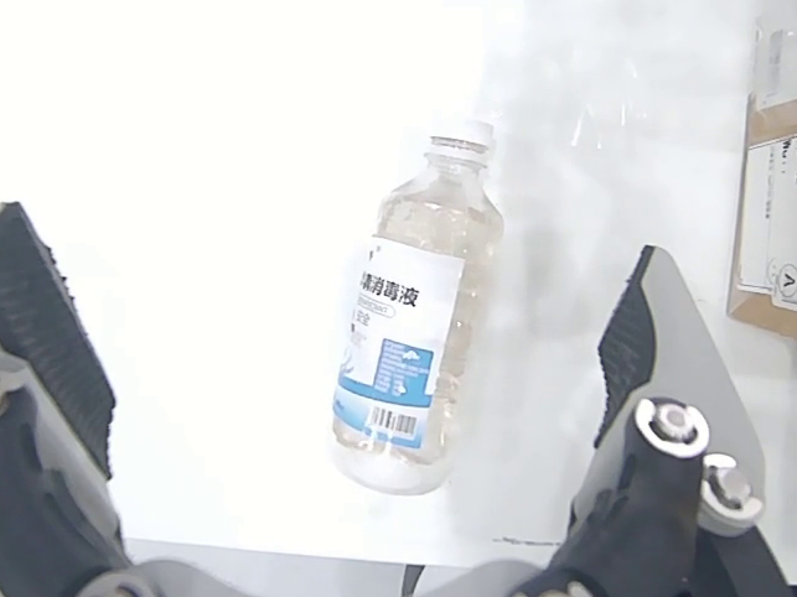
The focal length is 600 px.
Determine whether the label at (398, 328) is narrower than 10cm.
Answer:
yes
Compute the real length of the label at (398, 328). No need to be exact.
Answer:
It's about 9cm long.
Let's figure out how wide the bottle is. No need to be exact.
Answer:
It's about 6cm across.
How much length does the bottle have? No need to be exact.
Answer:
Maybe 18cm.
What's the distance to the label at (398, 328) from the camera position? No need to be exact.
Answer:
It's 27cm away.
